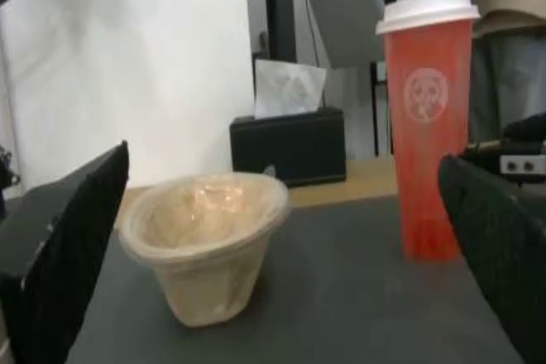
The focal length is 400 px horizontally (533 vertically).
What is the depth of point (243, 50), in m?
0.834
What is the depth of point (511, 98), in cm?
116.0
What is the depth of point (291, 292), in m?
0.364
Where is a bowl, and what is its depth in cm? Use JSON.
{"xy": [206, 245], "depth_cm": 28.5}
